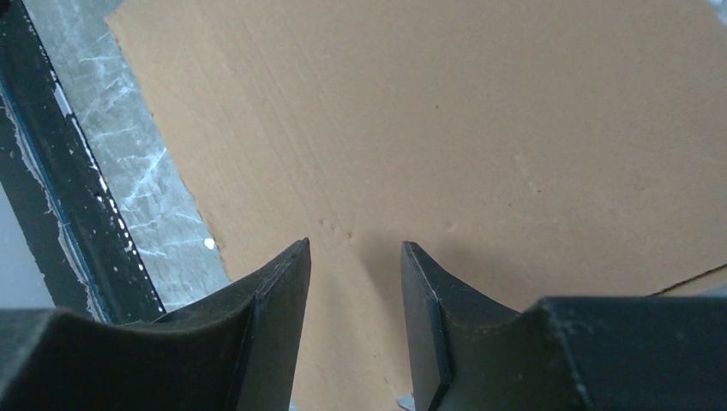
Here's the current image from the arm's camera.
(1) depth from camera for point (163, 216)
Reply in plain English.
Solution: I'd say 311 mm.
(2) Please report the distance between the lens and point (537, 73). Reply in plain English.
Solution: Roughly 151 mm from the viewpoint.
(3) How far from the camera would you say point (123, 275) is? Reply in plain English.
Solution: Approximately 328 mm.
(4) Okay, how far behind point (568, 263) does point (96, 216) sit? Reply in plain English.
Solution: 187 mm behind.
